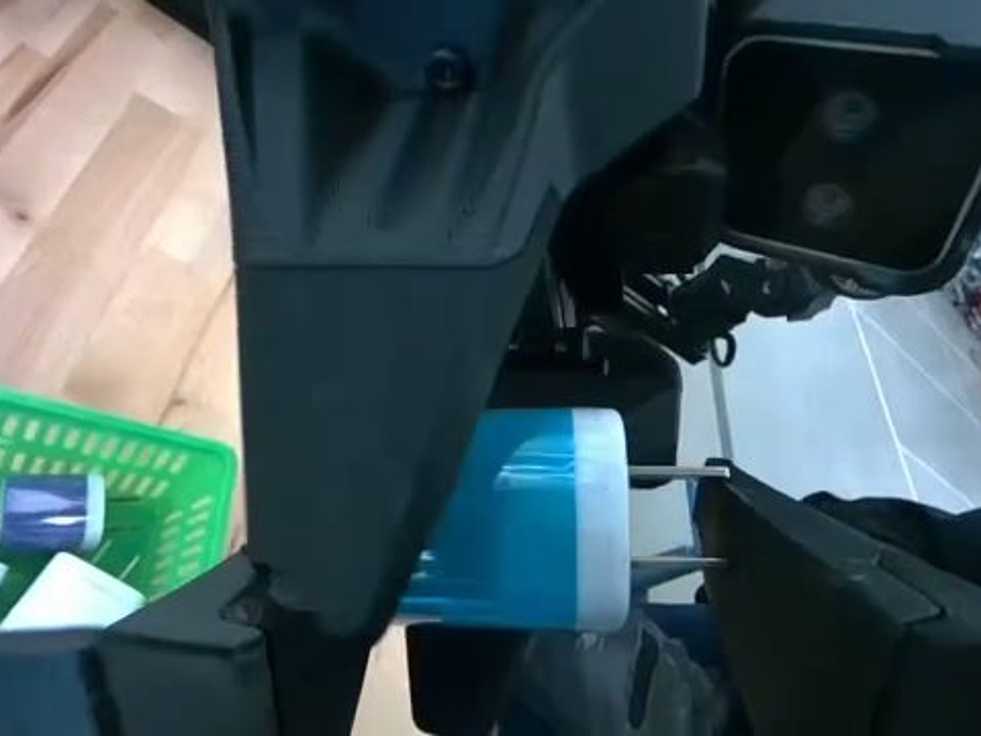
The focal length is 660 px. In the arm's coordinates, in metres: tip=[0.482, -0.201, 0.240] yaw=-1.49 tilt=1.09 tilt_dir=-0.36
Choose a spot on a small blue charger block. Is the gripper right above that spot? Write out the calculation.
Small blue charger block: pixel (524, 569)
Where the gripper would land: (128, 679)
Error right in the image: about -0.019 m (measured in the arm's xy plane; from this camera angle, the point appears right of the landing spot)
Error up in the image: about -0.021 m (measured in the arm's xy plane; from this camera angle, the point appears above the landing spot)
Image right, in the arm's axes = (cos(yaw), sin(yaw)) = (cos(-1.49), sin(-1.49)) = (0.081, -0.997)
Image up, in the arm's axes = (-sin(yaw), cos(yaw)) = (0.997, 0.081)
Move = error right * image right + error up * image up = -0.019 * (0.081, -0.997) + (-0.021) * (0.997, 0.081) = (-0.022, 0.017) m
Goal = tip + move = (0.482, -0.201) + (-0.022, 0.017) = (0.460, -0.184) m
Distance to move = sqrt((-0.022)^2 + 0.017^2) = 0.028 m
Lined up (within 0.02 m)? 0.028 >= 0.02, so no
